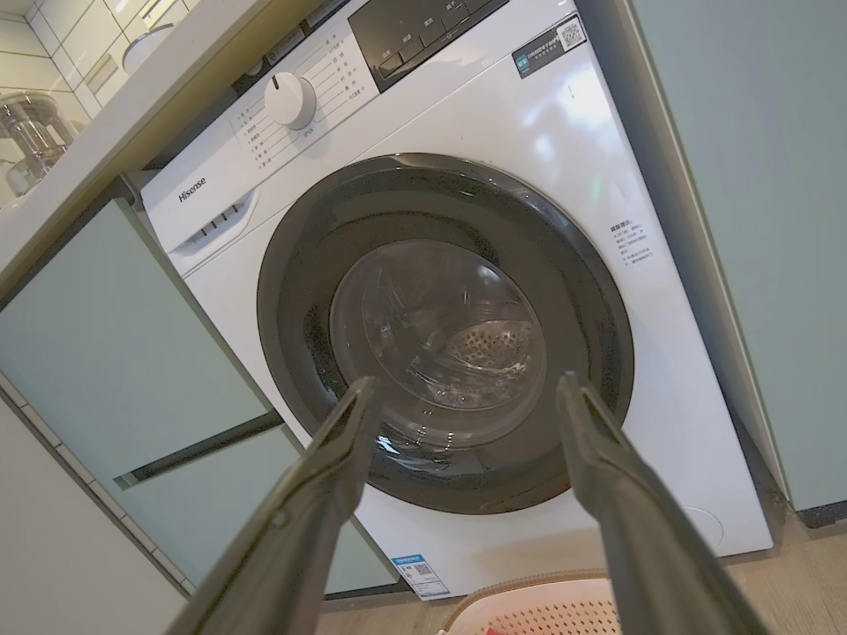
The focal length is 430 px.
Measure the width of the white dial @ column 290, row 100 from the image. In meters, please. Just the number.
0.061
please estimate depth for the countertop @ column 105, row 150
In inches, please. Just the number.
20.3
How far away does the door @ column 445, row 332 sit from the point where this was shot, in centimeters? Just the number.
57.6
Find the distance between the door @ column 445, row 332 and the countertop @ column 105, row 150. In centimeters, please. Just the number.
47.9
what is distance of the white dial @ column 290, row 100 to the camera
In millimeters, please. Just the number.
468
